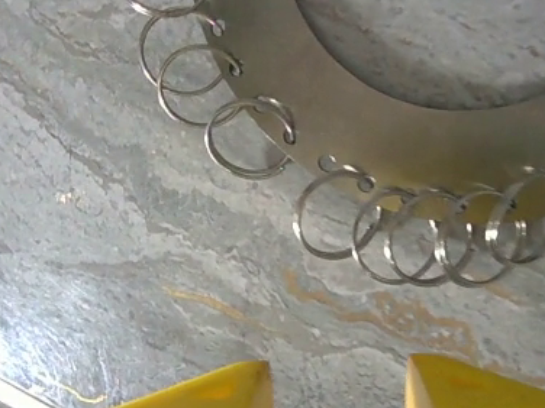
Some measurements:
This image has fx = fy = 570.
Is the camera closer to point [131, 126] than to point [171, 16]? True or false? -> false
Along the viewing direction, how far away is point [119, 300]? -> 187 millimetres
Depth of point [3, 168] from the viewer? -> 194 millimetres
So how far away from us is point [339, 264] in this picture? -> 151 millimetres
Point [339, 264] to point [171, 16], how far? -> 76 millimetres
Estimate depth: point [139, 16]. -> 158 millimetres
